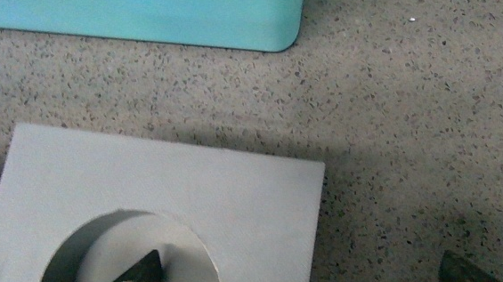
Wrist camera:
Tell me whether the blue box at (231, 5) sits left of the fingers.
yes
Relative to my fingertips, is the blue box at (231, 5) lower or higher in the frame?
higher
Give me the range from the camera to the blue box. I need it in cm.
13.9 cm
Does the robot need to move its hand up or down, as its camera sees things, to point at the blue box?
up
